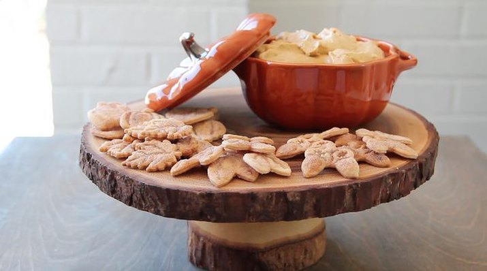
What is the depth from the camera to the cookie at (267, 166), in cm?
62.9
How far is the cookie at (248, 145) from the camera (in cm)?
64.7
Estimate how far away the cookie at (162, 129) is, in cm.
70.4
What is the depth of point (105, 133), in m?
0.744
